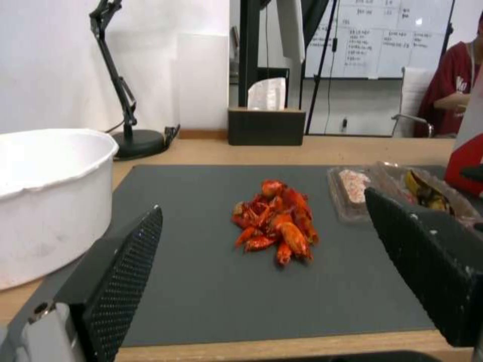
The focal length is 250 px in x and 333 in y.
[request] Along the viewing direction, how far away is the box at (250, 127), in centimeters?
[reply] Estimated at 71.3 cm.
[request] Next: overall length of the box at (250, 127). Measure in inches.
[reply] About 8.9 in.
